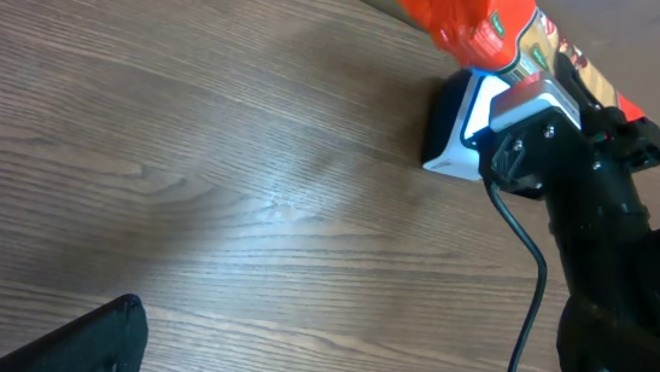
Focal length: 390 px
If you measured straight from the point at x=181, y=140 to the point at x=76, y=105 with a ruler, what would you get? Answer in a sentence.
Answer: The distance is about 0.093 metres.
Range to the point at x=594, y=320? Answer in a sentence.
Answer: I'd estimate 0.076 metres.
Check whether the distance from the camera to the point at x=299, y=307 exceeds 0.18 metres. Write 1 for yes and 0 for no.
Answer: 1
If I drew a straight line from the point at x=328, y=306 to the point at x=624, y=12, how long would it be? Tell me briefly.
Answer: Roughly 0.450 metres in a straight line.
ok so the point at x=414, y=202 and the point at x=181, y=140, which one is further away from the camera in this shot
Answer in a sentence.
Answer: The point at x=414, y=202, it's more distant.
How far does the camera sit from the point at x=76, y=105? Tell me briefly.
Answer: Roughly 0.359 metres.
